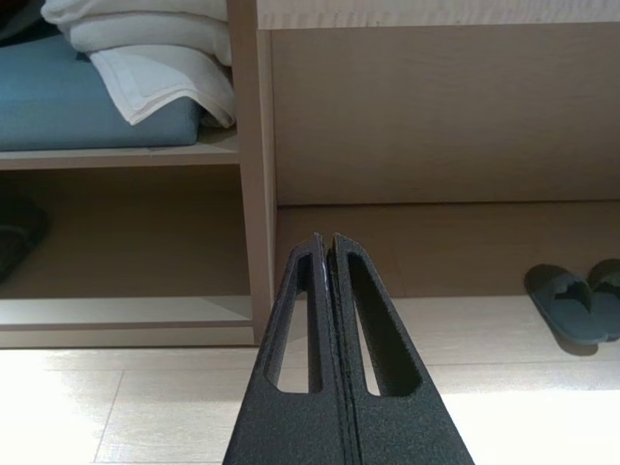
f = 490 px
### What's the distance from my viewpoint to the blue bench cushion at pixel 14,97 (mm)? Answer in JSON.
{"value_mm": 700}

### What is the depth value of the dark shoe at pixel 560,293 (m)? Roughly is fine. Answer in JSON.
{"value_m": 1.02}

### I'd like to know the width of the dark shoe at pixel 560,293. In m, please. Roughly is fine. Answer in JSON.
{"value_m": 0.11}

